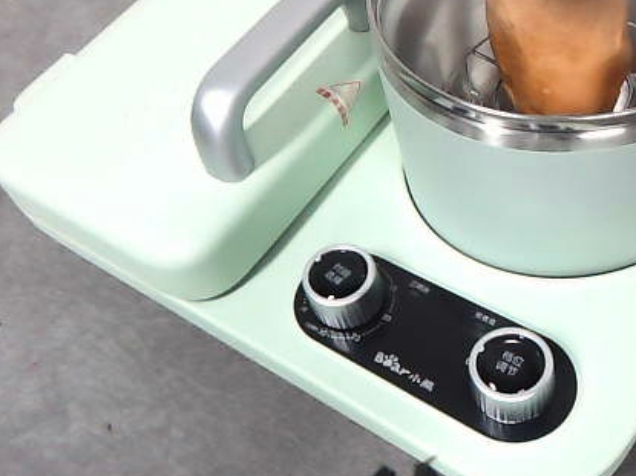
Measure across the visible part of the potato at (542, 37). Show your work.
Physical size ≈ 5.6 cm
Endpoints: (489, 37), (629, 37)
Size in the image = 629 - 489 = 140 px
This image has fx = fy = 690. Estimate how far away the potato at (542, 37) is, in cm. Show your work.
Distance = focal length × physical size / size in the image = 690 × 5.6 / 140 = 27.6 cm
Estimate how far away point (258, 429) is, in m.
0.351
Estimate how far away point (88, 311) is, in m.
0.406
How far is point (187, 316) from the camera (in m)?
0.340
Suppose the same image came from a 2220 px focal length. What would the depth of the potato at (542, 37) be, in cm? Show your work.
Distance = focal length × physical size / size in the image = 2220 × 5.6 / 140 = 88.8 cm
